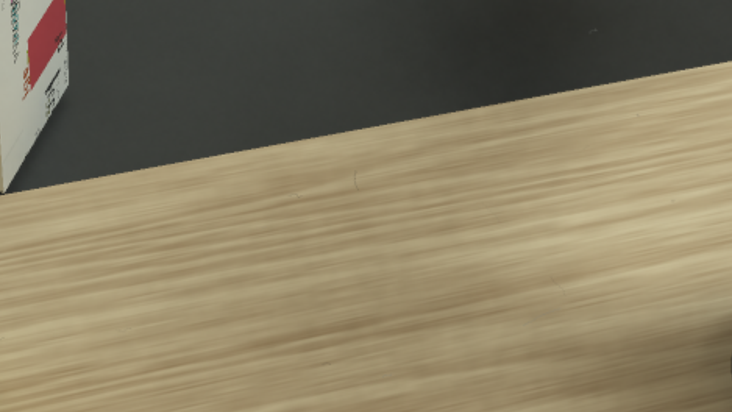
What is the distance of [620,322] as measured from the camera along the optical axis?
0.645 meters

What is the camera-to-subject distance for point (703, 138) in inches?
28.24

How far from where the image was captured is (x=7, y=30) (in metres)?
0.636

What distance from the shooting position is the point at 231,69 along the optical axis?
732mm

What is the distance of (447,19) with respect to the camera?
76.4cm

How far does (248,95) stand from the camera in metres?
0.721

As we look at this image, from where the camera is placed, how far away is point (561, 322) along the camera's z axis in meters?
0.643
